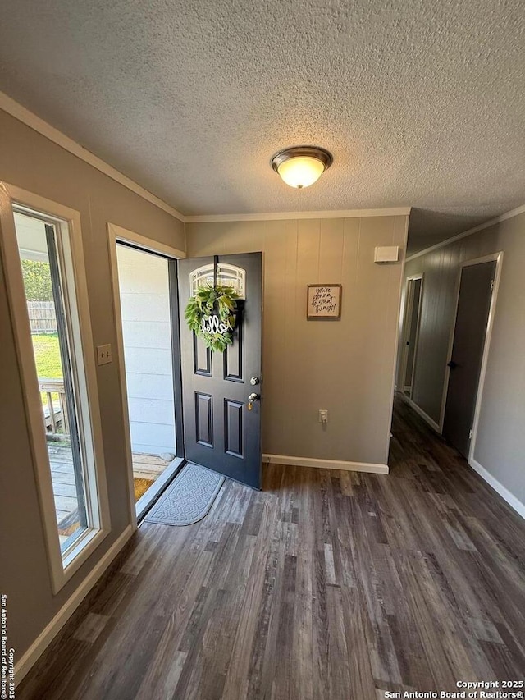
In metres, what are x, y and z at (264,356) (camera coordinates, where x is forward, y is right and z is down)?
(2.72, 0.02, 0.06)

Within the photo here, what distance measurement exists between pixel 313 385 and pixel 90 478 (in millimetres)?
1872

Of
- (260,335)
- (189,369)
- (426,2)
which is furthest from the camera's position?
(189,369)

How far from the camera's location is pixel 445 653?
1.28 meters

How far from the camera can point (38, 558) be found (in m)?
1.26

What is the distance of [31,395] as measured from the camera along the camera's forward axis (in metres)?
1.18

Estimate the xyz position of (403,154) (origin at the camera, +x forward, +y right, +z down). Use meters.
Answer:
(1.47, 0.74, -1.03)

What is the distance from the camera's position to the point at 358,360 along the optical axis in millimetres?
2590

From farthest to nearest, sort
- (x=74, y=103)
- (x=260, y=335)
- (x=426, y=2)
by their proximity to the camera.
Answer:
(x=260, y=335)
(x=74, y=103)
(x=426, y=2)

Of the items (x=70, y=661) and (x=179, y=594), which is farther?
(x=179, y=594)

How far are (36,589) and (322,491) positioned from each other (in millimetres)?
1930

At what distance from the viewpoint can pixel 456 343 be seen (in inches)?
127

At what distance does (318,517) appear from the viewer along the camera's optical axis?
83.4 inches

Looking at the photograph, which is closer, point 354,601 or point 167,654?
point 167,654

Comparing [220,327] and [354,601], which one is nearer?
[354,601]

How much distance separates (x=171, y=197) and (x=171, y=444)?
2372 mm

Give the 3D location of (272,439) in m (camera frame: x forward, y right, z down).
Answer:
(2.85, 0.10, 0.91)

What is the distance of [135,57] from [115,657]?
2354mm

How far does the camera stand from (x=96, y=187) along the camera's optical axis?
60.6 inches

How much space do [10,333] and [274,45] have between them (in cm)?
136

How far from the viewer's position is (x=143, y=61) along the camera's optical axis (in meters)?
0.91

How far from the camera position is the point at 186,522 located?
81.1 inches

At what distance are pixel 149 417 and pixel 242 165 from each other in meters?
2.55
